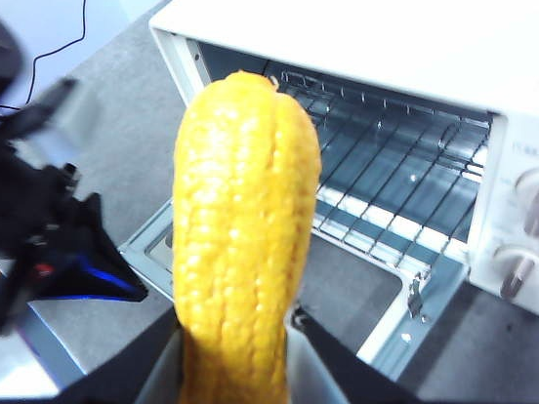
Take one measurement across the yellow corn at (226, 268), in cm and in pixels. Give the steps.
Actual span ~ 3.4 cm
Endpoints: (173, 267), (302, 270)
Span in pixels = sqrt((302 - 173)**2 + (270 - 267)**2) = 129 px
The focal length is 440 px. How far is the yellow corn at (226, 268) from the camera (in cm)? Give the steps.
Distance from the camera = focal length * actual span / span in pixels = 440 * 3.4 / 129 = 11.6 cm
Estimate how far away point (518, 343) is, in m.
0.346
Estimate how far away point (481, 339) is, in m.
0.356
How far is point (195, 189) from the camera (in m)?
0.108
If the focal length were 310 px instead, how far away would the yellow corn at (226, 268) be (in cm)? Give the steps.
Distance from the camera = focal length * actual span / span in pixels = 310 * 3.4 / 129 = 8.2 cm
